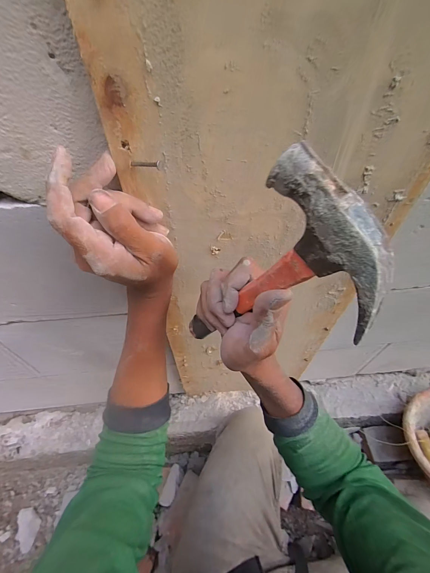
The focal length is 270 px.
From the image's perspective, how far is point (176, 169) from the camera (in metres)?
0.241

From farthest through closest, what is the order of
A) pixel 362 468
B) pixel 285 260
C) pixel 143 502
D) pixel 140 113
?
pixel 362 468 → pixel 143 502 → pixel 140 113 → pixel 285 260

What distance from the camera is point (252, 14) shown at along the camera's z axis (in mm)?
168

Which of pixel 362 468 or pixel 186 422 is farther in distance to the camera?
pixel 186 422

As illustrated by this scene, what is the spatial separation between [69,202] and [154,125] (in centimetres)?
8.8

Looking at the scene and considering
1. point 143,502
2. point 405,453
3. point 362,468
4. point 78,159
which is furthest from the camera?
point 405,453

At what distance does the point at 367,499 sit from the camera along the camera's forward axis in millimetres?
301

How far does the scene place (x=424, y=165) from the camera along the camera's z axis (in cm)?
25.6

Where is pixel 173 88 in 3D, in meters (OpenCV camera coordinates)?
(-0.030, -0.142, 0.194)

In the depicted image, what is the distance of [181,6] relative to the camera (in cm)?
16.3

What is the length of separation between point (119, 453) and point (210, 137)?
1.167 feet

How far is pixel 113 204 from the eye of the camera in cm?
22.4

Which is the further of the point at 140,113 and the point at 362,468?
the point at 362,468

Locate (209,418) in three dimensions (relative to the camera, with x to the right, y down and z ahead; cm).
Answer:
(-1.3, 33.6, 69.1)

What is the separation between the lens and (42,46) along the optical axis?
0.592 feet

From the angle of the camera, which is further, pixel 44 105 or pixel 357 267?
pixel 44 105

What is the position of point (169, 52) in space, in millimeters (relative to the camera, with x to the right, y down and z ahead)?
(-30, -154, 179)

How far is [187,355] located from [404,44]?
498mm

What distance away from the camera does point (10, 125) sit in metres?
0.214

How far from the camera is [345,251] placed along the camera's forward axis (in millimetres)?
143

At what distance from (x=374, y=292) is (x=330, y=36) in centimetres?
17.2

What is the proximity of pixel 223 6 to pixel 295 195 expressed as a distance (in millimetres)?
126
